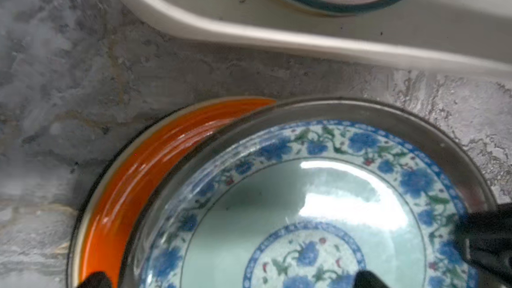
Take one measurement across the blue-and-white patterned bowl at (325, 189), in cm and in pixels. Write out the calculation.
Real size ≈ 13.4 cm
Opposite edges: (130, 251), (457, 251)
Apparent size = 457 - 130 = 327 px
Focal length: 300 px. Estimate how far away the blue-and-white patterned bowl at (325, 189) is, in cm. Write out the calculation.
Distance = focal length × real size / apparent size = 300 × 13.4 / 327 = 12.3 cm
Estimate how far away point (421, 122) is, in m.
0.11
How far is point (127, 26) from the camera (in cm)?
14.4
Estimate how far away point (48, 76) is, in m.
0.14
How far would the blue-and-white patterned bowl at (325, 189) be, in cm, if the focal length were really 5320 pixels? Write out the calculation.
Distance = focal length × real size / apparent size = 5320 × 13.4 / 327 = 218.0 cm
